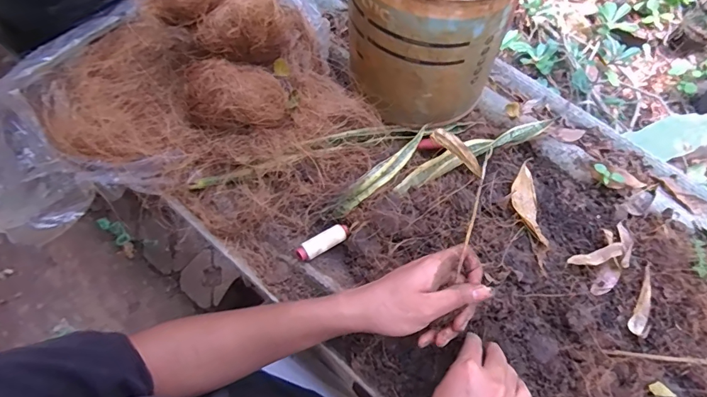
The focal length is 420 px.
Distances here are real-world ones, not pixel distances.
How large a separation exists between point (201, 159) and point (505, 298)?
353mm

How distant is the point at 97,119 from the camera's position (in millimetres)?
484

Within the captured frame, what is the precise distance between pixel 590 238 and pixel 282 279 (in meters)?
0.338

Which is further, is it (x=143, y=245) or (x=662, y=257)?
(x=143, y=245)

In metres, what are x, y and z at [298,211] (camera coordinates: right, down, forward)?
(-0.059, 0.014, 0.468)

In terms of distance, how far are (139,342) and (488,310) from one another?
32.7 centimetres

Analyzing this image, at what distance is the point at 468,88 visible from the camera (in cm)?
46.4

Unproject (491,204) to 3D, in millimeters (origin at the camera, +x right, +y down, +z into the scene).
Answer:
(153, 7, 454)

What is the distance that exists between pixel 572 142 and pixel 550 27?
4.638 ft

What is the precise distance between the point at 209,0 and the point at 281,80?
106 millimetres

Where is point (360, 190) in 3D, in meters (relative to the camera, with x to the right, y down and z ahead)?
(0.008, -0.009, 0.464)

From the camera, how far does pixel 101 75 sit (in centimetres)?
51.4

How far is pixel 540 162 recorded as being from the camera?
1.635 ft

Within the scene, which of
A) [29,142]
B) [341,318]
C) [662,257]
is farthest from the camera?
[29,142]

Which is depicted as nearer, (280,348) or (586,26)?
(280,348)

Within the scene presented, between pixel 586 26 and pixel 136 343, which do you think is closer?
pixel 136 343

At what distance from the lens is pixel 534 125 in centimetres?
48.7

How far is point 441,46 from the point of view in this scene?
398mm

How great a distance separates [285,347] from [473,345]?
0.170 meters

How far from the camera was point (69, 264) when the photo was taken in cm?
123.9

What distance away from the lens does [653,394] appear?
377 millimetres

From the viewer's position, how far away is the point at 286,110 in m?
0.484

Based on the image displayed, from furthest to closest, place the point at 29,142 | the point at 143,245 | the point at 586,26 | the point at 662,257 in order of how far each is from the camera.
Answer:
the point at 586,26 > the point at 143,245 > the point at 29,142 > the point at 662,257
